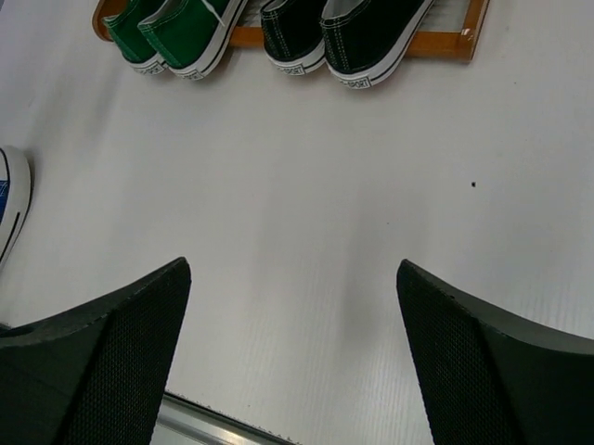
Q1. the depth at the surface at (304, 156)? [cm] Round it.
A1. 36 cm.

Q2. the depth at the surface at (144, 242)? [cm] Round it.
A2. 41 cm.

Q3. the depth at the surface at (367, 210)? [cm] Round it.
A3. 33 cm.

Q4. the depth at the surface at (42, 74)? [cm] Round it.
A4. 57 cm.

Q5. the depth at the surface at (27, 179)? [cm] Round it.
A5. 51 cm.

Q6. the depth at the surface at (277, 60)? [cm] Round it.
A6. 34 cm.

